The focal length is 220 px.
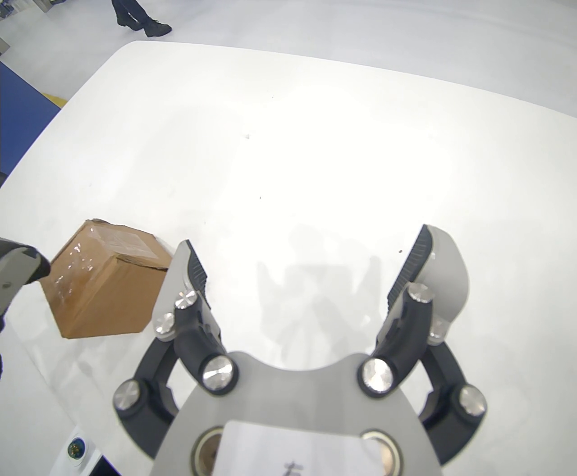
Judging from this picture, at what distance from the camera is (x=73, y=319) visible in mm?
160

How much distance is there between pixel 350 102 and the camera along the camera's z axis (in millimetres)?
306

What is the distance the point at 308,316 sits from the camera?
21.4 centimetres

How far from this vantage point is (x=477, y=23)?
1.27 metres

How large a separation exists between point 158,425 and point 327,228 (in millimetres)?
209

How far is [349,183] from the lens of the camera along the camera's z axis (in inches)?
10.24

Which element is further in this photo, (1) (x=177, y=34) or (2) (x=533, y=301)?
(1) (x=177, y=34)

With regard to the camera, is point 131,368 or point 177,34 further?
point 177,34

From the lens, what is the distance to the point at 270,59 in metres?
0.37

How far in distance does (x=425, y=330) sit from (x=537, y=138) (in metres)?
0.33

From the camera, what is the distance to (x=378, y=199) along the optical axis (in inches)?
9.73

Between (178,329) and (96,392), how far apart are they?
281mm

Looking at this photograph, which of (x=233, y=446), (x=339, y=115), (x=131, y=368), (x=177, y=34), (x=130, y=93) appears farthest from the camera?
(x=177, y=34)

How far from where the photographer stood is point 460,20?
4.294 feet

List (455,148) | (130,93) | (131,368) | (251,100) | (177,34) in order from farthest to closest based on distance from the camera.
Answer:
(177,34)
(130,93)
(251,100)
(455,148)
(131,368)

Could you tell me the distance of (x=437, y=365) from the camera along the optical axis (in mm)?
74

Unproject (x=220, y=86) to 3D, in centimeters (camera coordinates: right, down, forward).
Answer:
(-13.5, -24.6, 36.9)

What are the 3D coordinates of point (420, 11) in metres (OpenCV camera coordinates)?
(0.840, -1.477, 1.398)

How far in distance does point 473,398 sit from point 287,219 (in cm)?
21.4

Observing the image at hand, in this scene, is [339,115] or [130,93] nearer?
[339,115]

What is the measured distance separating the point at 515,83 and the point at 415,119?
1416mm

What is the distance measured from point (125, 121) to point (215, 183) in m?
0.27

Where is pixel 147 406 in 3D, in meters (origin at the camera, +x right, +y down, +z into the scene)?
(-0.047, 0.056, 0.061)
